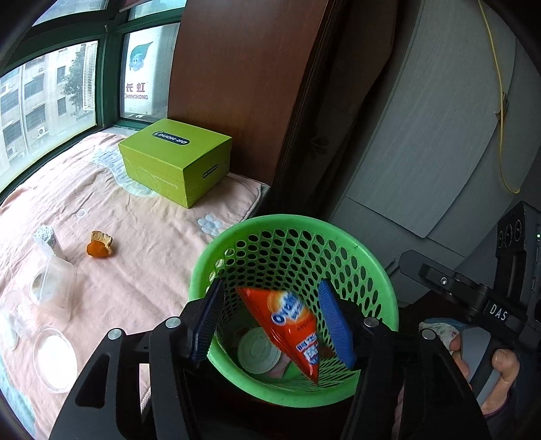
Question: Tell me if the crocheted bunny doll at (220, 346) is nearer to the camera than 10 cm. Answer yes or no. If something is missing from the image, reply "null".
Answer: null

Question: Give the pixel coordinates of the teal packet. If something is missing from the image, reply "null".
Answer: null

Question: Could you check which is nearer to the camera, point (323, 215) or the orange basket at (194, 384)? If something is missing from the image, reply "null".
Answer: null

Question: Can you see the green cardboard box? Answer yes or no.
Answer: Yes

Question: Give the pixel coordinates of a green perforated trash basket. If something is missing from the image, reply "null".
Answer: (378, 270)

